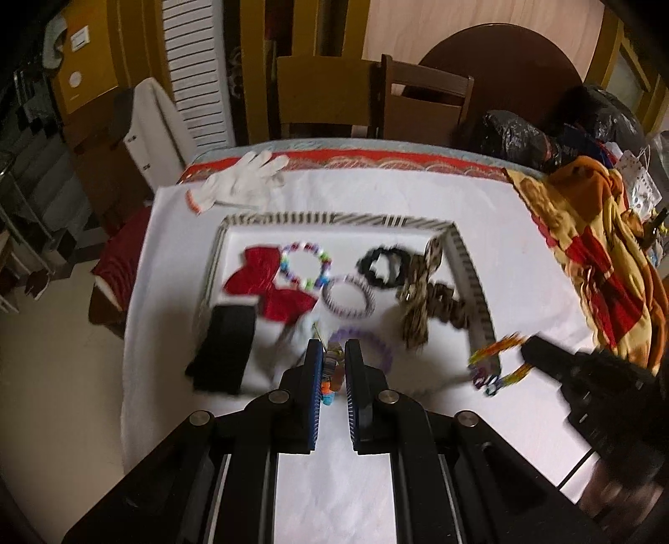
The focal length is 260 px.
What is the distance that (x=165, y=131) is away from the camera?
59.5 cm

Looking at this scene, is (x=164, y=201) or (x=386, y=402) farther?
(x=164, y=201)

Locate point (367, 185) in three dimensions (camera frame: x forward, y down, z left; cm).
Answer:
(42.8, -16.9, -5.7)

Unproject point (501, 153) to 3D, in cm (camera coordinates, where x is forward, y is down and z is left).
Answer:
(68.0, -44.7, -58.1)

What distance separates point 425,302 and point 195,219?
35.6 cm

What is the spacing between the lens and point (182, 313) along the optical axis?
280 mm

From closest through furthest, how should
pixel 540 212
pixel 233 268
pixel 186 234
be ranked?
pixel 233 268 → pixel 186 234 → pixel 540 212

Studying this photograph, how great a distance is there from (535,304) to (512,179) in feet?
1.23

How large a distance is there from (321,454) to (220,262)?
0.822ft

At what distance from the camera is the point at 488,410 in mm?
244

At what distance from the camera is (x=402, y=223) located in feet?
1.14

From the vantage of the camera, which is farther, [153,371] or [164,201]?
[164,201]

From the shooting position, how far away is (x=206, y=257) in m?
0.32

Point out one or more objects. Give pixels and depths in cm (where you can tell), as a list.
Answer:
- orange beaded bracelet [499, 363]
- striped-rim tray [347, 218]: 33.6 cm
- white glove [238, 180]: 39.6 cm
- multicoloured coil bracelet [330, 376]

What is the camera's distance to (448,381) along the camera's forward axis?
262 millimetres

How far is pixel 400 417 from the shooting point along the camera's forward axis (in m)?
0.07

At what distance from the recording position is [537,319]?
0.32 m

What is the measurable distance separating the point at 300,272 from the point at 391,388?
176mm
